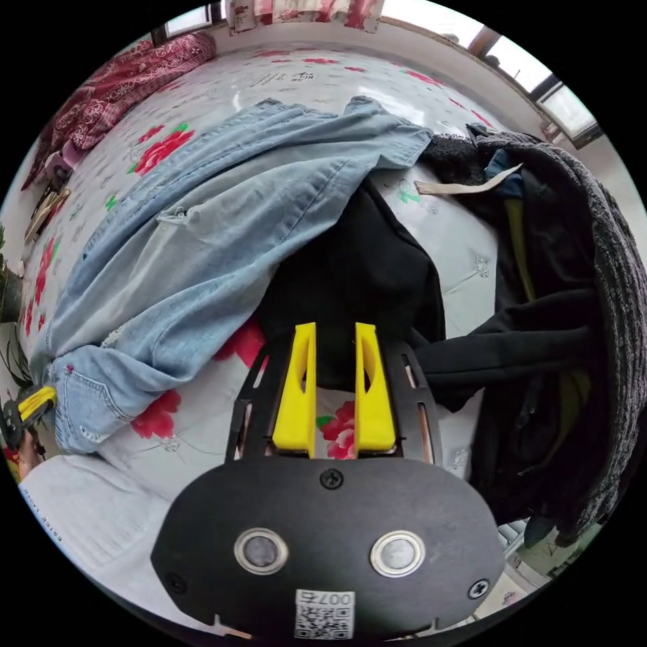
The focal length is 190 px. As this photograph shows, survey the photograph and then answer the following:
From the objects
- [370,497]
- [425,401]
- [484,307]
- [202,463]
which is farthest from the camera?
[484,307]

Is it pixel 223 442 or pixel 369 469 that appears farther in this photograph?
pixel 223 442

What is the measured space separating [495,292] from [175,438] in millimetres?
446

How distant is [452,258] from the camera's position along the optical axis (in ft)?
0.662

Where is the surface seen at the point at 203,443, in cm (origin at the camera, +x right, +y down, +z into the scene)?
(-12.6, 12.3, 15.3)

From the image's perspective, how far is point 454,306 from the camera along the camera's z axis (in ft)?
0.634

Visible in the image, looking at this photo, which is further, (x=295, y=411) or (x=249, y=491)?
(x=295, y=411)

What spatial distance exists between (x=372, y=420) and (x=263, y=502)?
46 mm

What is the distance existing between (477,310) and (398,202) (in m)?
0.167

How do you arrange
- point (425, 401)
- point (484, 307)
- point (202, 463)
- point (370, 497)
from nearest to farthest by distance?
point (370, 497)
point (425, 401)
point (202, 463)
point (484, 307)

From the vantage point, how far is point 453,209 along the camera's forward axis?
0.214 meters

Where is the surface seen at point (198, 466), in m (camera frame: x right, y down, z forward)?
(-0.139, 0.154, 0.148)

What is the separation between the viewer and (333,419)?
0.554 ft

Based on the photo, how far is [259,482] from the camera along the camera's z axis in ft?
0.135

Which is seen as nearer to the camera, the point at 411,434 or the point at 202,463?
the point at 411,434

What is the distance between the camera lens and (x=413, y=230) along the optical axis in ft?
0.655

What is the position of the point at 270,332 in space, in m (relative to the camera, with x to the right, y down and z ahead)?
(-0.047, 0.007, 0.167)

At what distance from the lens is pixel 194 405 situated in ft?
0.520

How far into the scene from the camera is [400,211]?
20.2 centimetres

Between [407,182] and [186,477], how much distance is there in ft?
1.533

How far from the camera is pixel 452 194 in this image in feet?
0.703

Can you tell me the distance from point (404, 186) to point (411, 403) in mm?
268

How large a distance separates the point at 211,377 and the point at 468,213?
0.400 meters
